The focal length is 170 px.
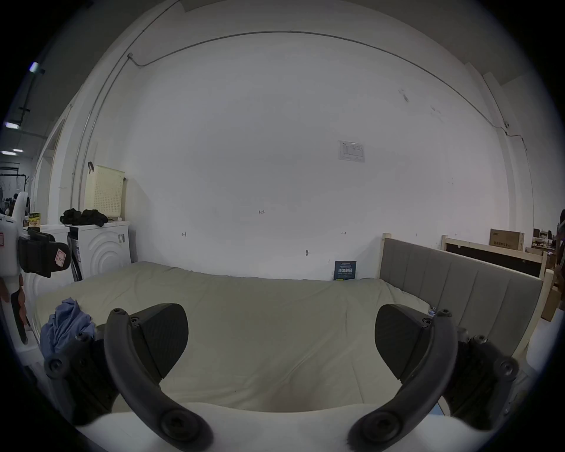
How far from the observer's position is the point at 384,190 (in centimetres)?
116.8

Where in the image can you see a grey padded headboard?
(458, 287)

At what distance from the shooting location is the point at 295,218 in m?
1.19

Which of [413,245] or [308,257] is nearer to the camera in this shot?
[413,245]

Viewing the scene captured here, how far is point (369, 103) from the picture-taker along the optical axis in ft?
3.66

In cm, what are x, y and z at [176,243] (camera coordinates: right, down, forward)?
(-88.8, 14.4, 120.8)

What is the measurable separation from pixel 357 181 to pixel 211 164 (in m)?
1.14

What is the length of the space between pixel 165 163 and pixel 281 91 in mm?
1189

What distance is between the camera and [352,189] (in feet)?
3.85

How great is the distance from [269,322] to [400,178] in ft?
4.70

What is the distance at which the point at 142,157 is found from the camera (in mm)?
1175

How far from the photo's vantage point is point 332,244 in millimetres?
1198

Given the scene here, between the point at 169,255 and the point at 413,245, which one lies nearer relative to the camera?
the point at 413,245

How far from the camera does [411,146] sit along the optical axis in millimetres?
1135

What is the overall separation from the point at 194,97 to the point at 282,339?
1925 mm

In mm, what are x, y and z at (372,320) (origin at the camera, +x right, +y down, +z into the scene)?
(389, 406, 582)

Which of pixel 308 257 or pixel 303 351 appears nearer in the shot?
pixel 303 351

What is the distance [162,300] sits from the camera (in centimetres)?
64.0

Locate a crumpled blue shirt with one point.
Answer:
[66,324]
